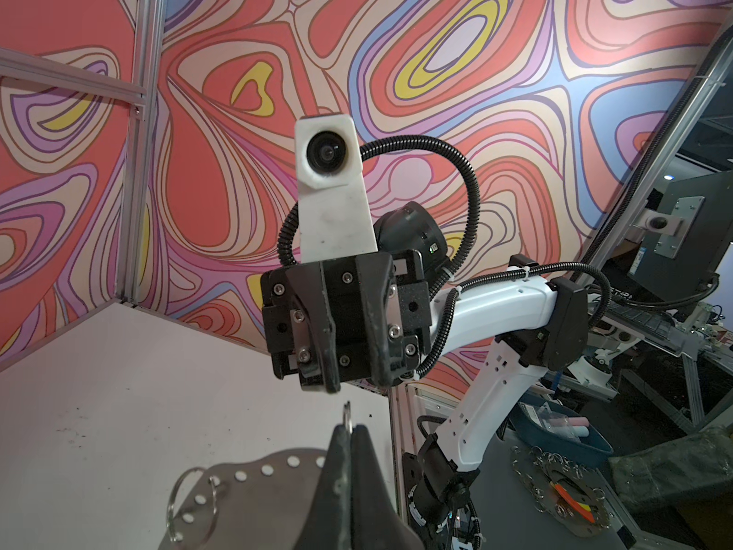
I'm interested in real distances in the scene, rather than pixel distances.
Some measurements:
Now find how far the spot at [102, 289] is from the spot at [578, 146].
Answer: The vector from the spot at [578, 146] to the spot at [102, 289] has a length of 109.1 centimeters.
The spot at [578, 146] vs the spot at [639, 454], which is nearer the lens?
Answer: Of the spot at [578, 146] and the spot at [639, 454], the shallower in depth is the spot at [578, 146].
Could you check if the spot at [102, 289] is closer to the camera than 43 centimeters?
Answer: No.
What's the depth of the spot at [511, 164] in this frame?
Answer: The depth at the spot at [511, 164] is 65.5 centimeters.
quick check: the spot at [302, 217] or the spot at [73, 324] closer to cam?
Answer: Of the spot at [73, 324] and the spot at [302, 217], the one nearer the lens is the spot at [302, 217].
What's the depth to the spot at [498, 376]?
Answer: The camera sees the spot at [498, 376] at a depth of 45.9 centimeters.
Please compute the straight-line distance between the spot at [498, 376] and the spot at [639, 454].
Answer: The spot at [498, 376] and the spot at [639, 454] sit about 248.5 centimeters from each other.
